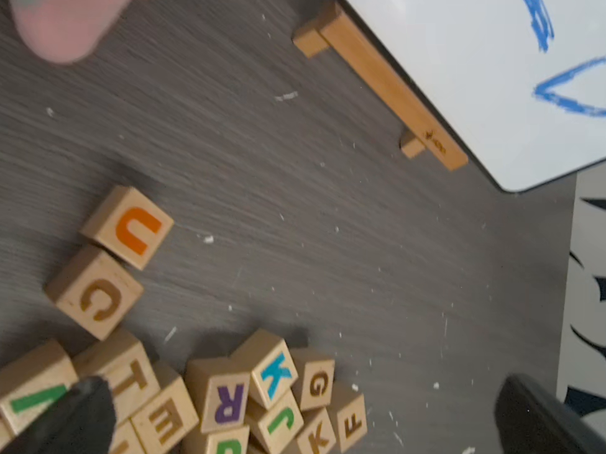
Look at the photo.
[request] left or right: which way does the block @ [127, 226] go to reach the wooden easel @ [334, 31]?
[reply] right
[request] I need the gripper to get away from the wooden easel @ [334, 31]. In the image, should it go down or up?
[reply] down
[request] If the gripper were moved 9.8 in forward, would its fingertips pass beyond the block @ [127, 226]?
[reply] yes
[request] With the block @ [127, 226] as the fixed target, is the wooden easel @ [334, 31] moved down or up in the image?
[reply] down
